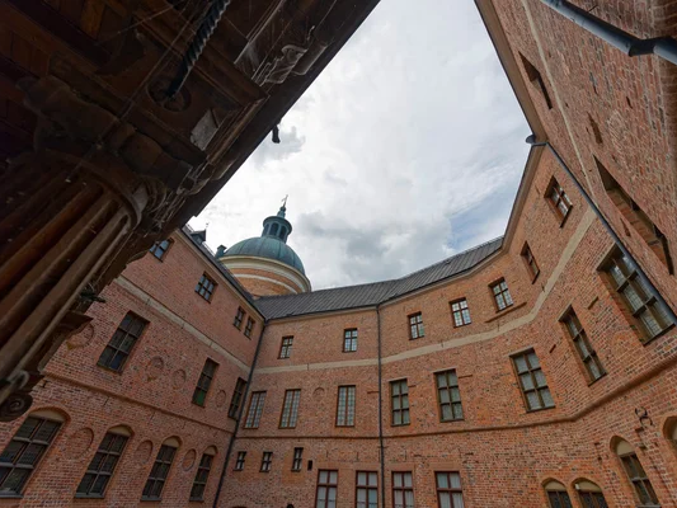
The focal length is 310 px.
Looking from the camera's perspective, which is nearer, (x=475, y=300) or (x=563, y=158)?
(x=563, y=158)

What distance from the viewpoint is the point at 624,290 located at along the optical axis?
6942mm

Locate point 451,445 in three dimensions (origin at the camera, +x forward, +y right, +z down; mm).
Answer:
(11612, 4283, 7204)

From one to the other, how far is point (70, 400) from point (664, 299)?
14990mm

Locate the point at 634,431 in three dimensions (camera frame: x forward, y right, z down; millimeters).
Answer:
(6488, 6393, 3824)

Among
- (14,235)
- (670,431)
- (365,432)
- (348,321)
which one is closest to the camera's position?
(14,235)

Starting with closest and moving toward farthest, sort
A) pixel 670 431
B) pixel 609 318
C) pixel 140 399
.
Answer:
pixel 670 431
pixel 609 318
pixel 140 399

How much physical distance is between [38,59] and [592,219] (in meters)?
10.3

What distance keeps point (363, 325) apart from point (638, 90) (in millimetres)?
15374

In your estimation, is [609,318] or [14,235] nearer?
[14,235]

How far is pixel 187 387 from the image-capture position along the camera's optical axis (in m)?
13.6

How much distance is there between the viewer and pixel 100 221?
6.33 feet

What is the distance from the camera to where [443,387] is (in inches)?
514

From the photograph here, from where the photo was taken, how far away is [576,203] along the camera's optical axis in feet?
27.3

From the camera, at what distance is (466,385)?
485 inches

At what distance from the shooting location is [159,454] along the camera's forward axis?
1215cm

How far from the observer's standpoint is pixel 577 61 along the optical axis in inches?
183

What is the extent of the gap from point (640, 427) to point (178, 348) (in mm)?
14761

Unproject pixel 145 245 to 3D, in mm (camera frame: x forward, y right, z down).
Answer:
(4517, -2703, -114)

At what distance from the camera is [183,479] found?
509 inches

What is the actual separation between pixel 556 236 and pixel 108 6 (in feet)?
36.0

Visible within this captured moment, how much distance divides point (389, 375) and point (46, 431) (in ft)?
39.9

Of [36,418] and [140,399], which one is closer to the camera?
[36,418]
